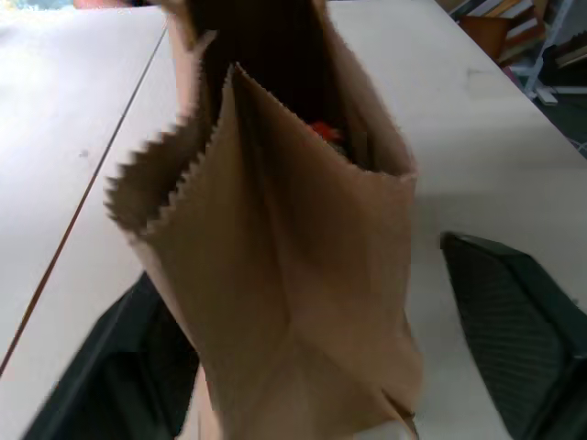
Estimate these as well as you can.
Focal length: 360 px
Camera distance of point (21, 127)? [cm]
Roughly 31.1 cm.
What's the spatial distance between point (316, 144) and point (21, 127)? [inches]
Estimated: 14.0 in.
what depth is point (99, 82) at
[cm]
Maybe 36.7 cm.
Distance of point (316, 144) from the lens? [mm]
Depth: 60 mm.
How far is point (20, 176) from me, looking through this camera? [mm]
267 mm.
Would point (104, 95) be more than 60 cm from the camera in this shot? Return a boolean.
False
